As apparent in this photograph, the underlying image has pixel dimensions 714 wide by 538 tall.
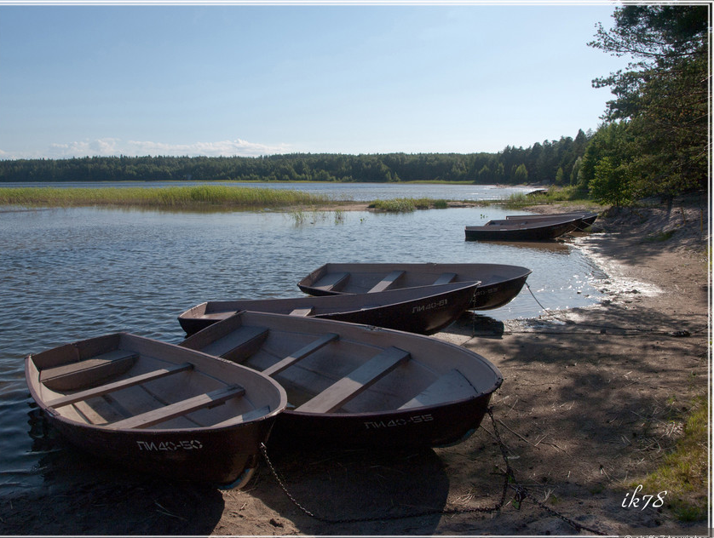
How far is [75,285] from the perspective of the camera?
12.8m

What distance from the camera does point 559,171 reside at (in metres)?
80.3

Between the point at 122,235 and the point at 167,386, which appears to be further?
the point at 122,235

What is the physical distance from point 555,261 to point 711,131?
1182 cm

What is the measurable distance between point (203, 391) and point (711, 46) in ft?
22.1

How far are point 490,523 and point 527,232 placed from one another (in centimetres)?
1987

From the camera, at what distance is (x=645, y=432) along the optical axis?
4.39 metres

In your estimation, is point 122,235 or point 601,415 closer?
point 601,415

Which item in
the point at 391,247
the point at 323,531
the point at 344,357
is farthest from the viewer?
the point at 391,247

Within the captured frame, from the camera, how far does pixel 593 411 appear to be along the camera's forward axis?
496cm

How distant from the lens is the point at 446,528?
11.2 feet

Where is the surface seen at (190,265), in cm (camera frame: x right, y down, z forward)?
(-565, -13, 1589)

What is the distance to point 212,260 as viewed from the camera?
1675 centimetres

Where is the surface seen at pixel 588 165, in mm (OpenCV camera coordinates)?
(23306, -10434, 47694)

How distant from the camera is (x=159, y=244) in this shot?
20.5 meters

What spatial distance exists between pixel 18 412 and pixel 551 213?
3465 cm

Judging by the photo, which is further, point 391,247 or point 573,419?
point 391,247

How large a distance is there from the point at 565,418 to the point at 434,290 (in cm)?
345

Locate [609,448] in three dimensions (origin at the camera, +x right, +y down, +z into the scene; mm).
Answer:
(2272, 1614, 4250)

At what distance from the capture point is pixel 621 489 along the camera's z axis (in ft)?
11.8

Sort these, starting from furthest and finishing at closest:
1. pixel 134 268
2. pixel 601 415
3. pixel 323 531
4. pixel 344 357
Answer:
1. pixel 134 268
2. pixel 344 357
3. pixel 601 415
4. pixel 323 531

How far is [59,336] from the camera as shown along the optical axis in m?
8.69

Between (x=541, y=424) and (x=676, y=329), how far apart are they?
13.9 ft
